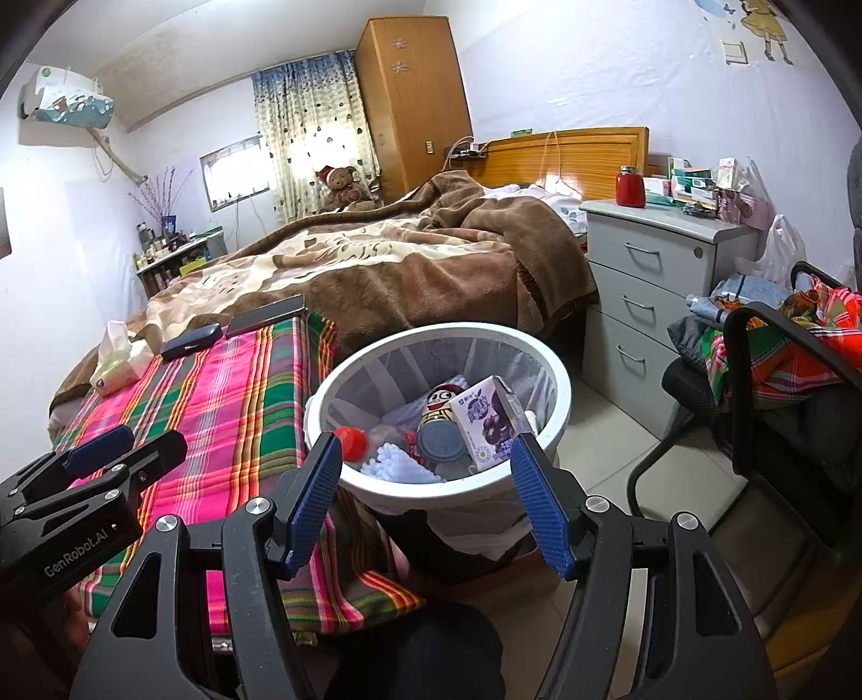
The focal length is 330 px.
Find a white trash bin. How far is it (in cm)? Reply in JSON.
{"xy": [456, 531], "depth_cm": 22.7}
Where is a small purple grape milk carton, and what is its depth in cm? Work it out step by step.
Location: (489, 414)
Endpoints: (462, 434), (522, 408)
Apparent span = √((522 − 462)² + (434 − 408)²) = 65 px
Physical span ≈ 5.6 cm
Distance from the camera = focal length × physical span ÷ apparent span = 330 × 5.6 ÷ 65 = 28.4 cm
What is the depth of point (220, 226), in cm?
228.3
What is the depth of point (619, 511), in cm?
6.8
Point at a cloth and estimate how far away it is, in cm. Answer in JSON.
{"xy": [235, 397], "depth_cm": 35.0}
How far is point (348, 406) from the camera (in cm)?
34.8
